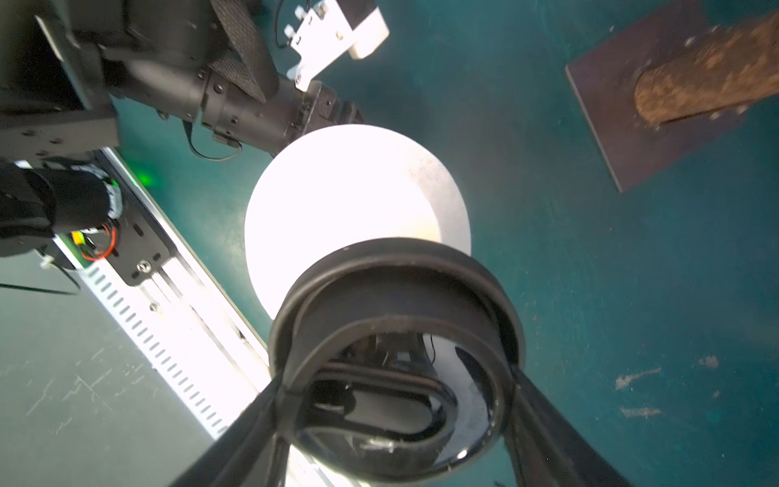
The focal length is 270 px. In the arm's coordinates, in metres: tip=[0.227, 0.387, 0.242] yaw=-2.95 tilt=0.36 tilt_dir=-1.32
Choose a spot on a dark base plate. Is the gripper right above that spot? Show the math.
Dark base plate: at (639, 147)
Spot straight below the gripper: (393, 263)
Gap right in the picture ~ 0.268 m
Gap up in the picture ~ 0.124 m
Picture right, in the arm's axes = (cos(yaw), sin(yaw)) = (cos(-2.95), sin(-2.95)) = (-0.982, -0.190)
Picture up, in the arm's axes = (-sin(yaw), cos(yaw)) = (0.190, -0.982)
Move = gap right * picture right + gap up * picture up = 0.268 * (-0.982, -0.190) + 0.124 * (0.190, -0.982) = (-0.240, -0.173) m
Target = tip + move = (0.227, 0.387) + (-0.240, -0.173) = (-0.013, 0.214) m
Distance to move = sqrt((-0.240)**2 + (-0.173)**2) = 0.296 m
Lined up (within 0.02 m)? 0.296 >= 0.02, so no
